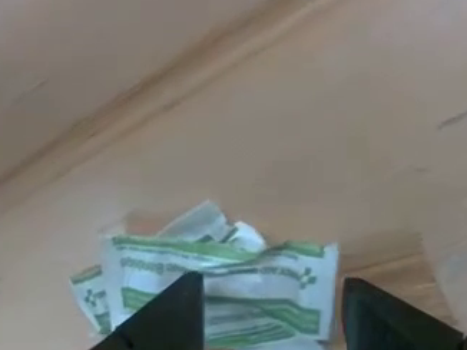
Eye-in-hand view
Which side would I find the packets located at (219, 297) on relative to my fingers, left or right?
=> left
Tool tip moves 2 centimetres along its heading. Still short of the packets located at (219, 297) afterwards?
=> no
